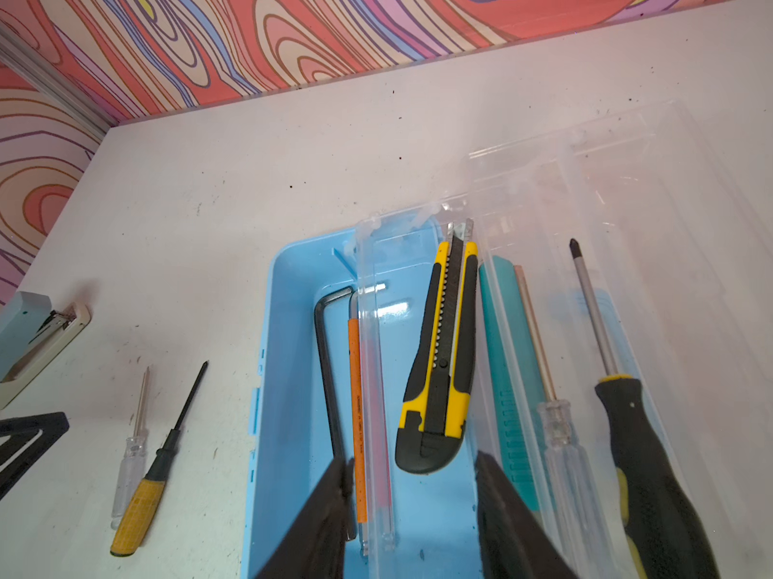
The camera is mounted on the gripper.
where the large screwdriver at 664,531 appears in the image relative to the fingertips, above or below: below
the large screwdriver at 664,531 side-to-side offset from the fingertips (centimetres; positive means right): +9.2
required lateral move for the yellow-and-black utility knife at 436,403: right
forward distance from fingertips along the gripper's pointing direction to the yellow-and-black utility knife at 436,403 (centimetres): 7.9
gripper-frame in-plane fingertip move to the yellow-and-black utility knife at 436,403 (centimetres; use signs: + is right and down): +1.9, +5.4
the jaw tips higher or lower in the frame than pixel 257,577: higher
